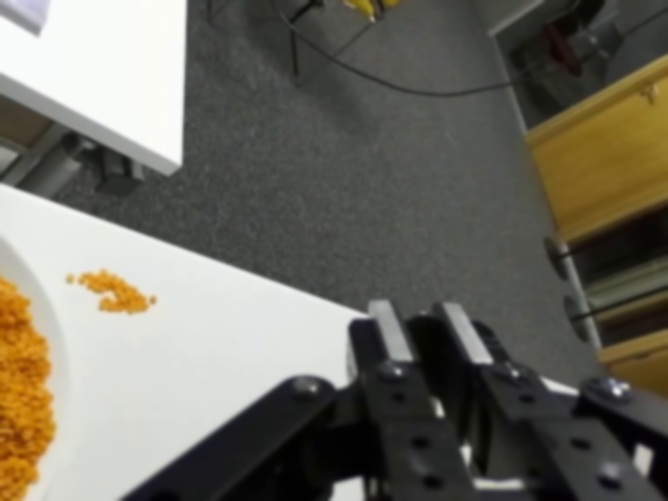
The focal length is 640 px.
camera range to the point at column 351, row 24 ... 2.64 meters.
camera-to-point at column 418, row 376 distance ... 0.13 meters.
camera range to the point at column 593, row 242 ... 3.70 meters.
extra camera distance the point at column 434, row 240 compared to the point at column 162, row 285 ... 2.02 meters.
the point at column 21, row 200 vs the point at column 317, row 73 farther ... The point at column 317, row 73.
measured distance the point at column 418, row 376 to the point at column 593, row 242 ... 3.86 meters.
